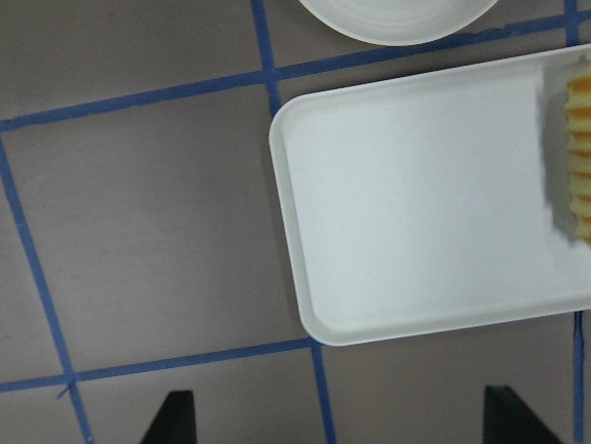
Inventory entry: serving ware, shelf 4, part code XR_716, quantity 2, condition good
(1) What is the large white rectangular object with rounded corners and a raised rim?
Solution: A tray
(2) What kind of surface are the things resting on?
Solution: They are on a flat grey surface marked with a grid of blue lines.
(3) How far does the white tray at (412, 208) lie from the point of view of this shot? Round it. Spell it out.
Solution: Forty-one centimetres.
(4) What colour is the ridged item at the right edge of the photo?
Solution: Yellow and light brown
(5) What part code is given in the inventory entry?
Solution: XR_716
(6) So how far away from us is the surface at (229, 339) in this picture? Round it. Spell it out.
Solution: Forty-five centimetres.
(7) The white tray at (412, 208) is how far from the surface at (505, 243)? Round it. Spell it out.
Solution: Nine centimetres.
